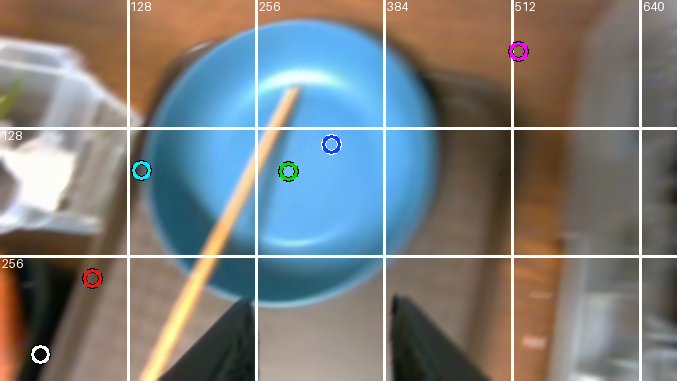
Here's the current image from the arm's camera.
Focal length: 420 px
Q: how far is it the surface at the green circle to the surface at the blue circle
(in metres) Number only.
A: 0.040
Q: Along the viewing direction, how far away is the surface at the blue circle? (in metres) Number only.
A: 0.324
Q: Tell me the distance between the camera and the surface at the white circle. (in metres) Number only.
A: 0.307
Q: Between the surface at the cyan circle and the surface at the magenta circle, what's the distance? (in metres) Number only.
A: 0.316
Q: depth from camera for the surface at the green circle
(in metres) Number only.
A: 0.324
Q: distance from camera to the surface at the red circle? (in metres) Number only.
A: 0.322
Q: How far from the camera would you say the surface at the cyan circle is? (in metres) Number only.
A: 0.342
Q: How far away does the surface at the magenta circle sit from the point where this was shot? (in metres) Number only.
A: 0.319
